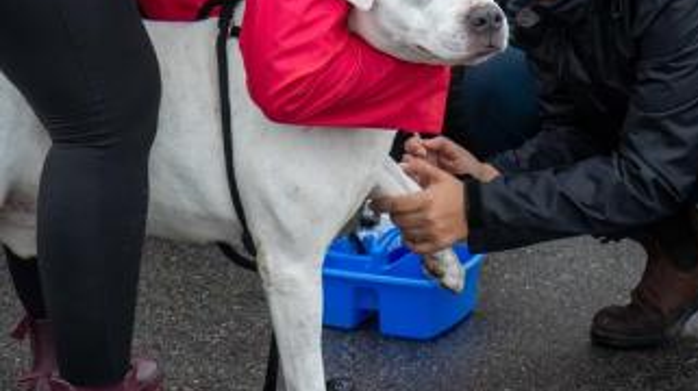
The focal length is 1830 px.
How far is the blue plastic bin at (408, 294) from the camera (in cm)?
363.9
